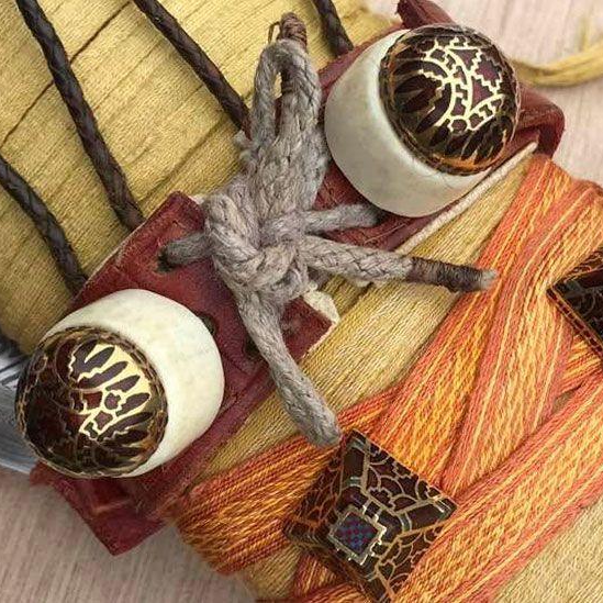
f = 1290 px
- To pick up the gold filigree button @ (450, 97), how wide is it across? No need to be exact.
- 16 mm
- For a two-finger grasp, how wide is the round gold stud @ (120, 386)? No need to be exact.
- 18 mm
- the depth at the round gold stud @ (120, 386)? No need to be exact.
- 128 mm
